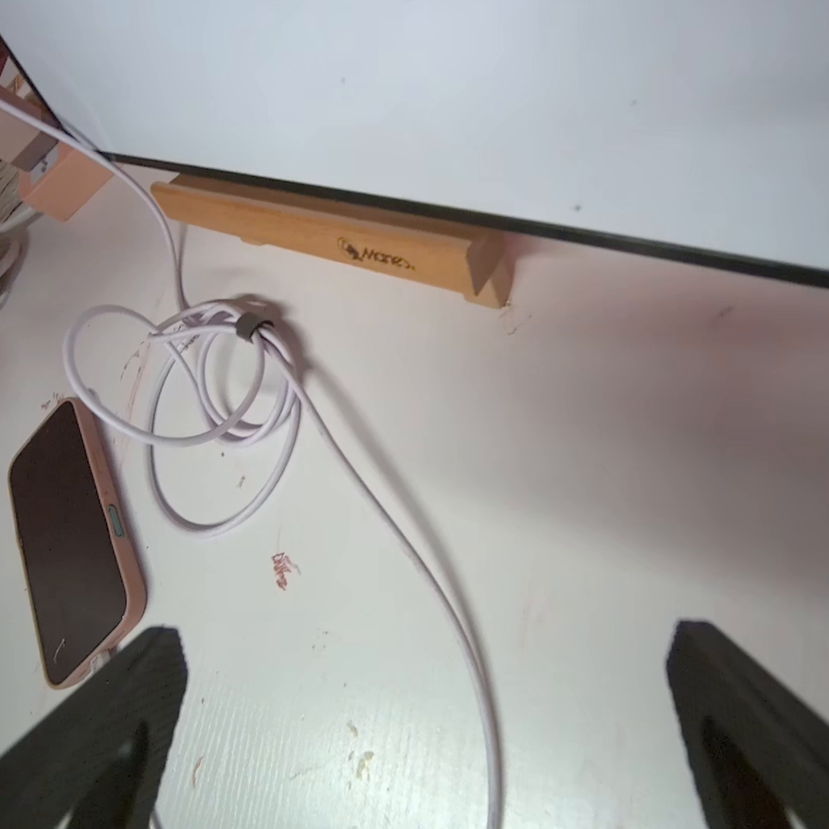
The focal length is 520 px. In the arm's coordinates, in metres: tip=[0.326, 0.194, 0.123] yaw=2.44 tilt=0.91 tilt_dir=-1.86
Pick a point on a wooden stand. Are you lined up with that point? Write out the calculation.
Wooden stand: at (452, 256)
Going straight down, the gripper lands at: (563, 613)
Error right in the picture ≈ -0.015 m
Error up in the picture ≈ 0.108 m
Picture right, in the arm's axes = (cos(yaw), sin(yaw)) = (cos(2.44), sin(2.44)) = (-0.764, 0.645)
Picture up, in the arm's axes = (-sin(yaw), cos(yaw)) = (-0.645, -0.764)
Move = error right × picture right + error up × picture up = -0.015 × (-0.764, 0.645) + 0.108 × (-0.645, -0.764) = (-0.058, -0.092) m
New position = tip + move = (0.326, 0.194) + (-0.058, -0.092) = (0.268, 0.102) m
Distance to move = √((-0.058)² + (-0.092)²) = 0.109 m
Lined up (within 0.02 m)? 0.109 ≥ 0.02, so no
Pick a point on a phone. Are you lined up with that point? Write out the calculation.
Phone: at (84, 576)
Going straight down, the gripper lands at: (563, 613)
Error right in the picture ≈ -0.266 m
Error up in the picture ≈ 0.007 m
Picture right, in the arm's axes = (cos(yaw), sin(yaw)) = (cos(2.44), sin(2.44)) = (-0.764, 0.645)
Picture up, in the arm's axes = (-sin(yaw), cos(yaw)) = (-0.645, -0.764)
Move = error right × picture right + error up × picture up = -0.266 × (-0.764, 0.645) + 0.007 × (-0.645, -0.764) = (0.199, -0.177) m
New position = tip + move = (0.326, 0.194) + (0.199, -0.177) = (0.525, 0.017) m
Distance to move = √(0.199² + (-0.177)²) = 0.266 m
Lined up (within 0.02 m)? 0.266 ≥ 0.02, so no
